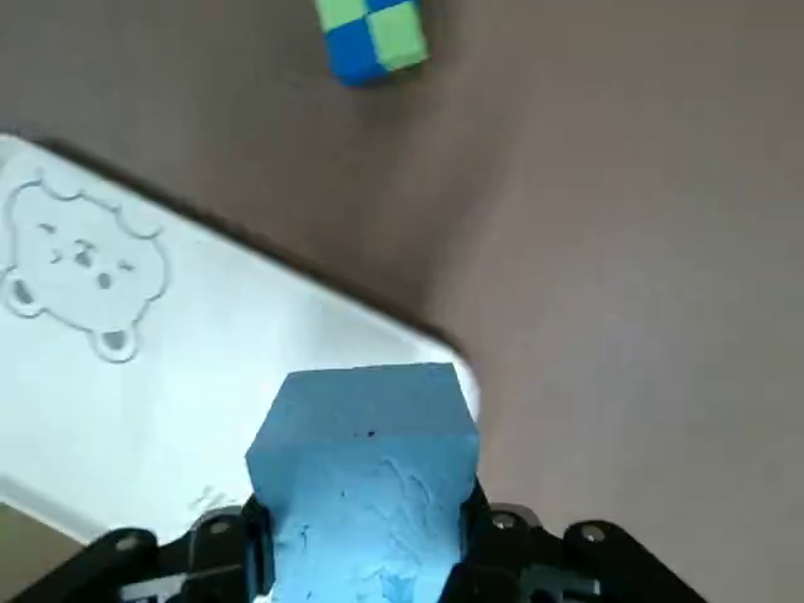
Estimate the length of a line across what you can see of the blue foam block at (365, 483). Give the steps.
True size ≈ 5.4 cm
Opposite edges: (253, 483), (472, 483)
Size in the image = 472 - 253 = 219 px
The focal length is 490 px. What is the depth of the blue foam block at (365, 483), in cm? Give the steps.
Depth = focal length · true size / size in the image = 490 · 5.4 / 219 = 12.1 cm
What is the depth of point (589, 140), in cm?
21.8
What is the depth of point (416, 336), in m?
0.25
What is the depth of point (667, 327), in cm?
22.9
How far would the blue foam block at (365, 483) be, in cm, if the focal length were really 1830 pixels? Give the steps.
Depth = focal length · true size / size in the image = 1830 · 5.4 / 219 = 45.1 cm
